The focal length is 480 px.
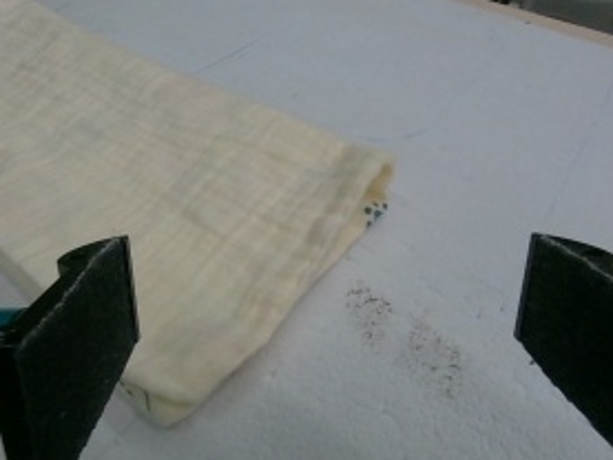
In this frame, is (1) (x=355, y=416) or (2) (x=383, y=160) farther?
(2) (x=383, y=160)

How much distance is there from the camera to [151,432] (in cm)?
14.4

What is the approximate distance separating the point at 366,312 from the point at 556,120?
17.7 cm

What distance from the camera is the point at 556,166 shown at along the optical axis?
0.815 feet

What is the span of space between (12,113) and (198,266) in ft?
0.503

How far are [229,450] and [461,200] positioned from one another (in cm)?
15.0

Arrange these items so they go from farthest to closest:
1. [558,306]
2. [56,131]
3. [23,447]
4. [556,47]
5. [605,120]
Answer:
[556,47] > [605,120] > [56,131] > [558,306] > [23,447]

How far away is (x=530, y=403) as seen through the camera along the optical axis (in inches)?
6.31

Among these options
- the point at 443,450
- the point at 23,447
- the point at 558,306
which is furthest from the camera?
the point at 443,450

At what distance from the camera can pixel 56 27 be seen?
0.954ft

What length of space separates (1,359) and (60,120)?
0.738 ft

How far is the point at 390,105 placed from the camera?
27.8cm

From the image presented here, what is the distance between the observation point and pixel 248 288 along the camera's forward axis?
0.183 meters

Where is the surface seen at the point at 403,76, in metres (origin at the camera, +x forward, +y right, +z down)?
(0.301, 0.059, -0.094)

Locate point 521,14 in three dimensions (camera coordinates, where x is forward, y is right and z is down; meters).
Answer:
(0.377, 0.162, -0.163)

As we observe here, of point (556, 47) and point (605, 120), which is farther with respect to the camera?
point (556, 47)

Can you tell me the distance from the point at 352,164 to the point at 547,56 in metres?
0.187

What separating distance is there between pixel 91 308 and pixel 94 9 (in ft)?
1.114

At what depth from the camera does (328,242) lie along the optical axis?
20.2cm

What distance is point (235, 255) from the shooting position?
0.638 ft

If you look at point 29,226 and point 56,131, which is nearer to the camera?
point 29,226

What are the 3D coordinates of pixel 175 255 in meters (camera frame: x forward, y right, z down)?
(0.192, -0.053, 0.010)

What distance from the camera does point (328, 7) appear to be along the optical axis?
0.366 meters
